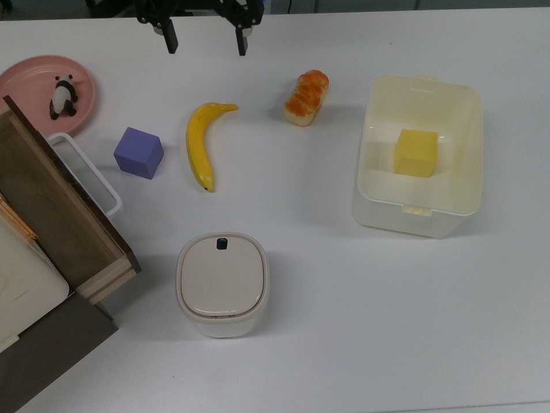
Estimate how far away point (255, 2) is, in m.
0.584
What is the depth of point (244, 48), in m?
0.634
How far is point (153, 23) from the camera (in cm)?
62.6
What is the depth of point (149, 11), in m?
0.622
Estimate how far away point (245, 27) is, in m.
0.611
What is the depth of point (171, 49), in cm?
64.8
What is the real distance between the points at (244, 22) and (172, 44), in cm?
10.5
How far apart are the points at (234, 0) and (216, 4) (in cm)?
3.4
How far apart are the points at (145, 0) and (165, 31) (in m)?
0.043
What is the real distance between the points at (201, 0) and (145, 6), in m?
0.075
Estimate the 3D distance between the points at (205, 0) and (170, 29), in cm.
8.3
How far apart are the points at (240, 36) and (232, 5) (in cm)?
3.6
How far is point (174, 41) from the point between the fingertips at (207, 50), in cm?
4.4
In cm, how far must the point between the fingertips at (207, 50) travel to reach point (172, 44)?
4.4
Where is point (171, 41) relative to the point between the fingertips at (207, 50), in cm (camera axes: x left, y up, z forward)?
4.4, 0.8, -1.0
